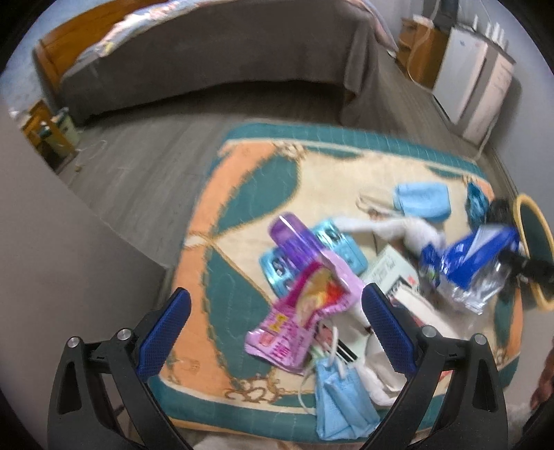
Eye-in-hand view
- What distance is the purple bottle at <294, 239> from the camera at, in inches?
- Roughly 7 in.
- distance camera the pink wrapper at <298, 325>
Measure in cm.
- Its depth is about 15 cm.
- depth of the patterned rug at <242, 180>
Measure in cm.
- Estimated at 27 cm.
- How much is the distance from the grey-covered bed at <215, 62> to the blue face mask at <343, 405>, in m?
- approx 0.95 m
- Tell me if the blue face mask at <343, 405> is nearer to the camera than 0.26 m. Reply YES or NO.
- YES
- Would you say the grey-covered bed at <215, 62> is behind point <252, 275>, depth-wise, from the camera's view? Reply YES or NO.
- YES
